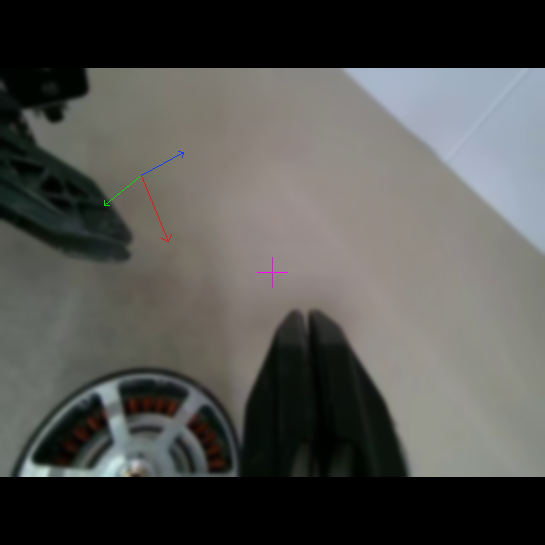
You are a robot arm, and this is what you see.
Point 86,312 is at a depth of 7.6 inches.
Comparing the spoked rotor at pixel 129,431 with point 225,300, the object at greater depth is point 225,300.
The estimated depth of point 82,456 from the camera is 5.2 inches.
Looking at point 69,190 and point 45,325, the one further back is point 45,325.
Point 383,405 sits 2.7 inches from the camera.
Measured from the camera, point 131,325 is 7.8 inches away.
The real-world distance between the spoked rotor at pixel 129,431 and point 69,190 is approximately 3.7 inches.
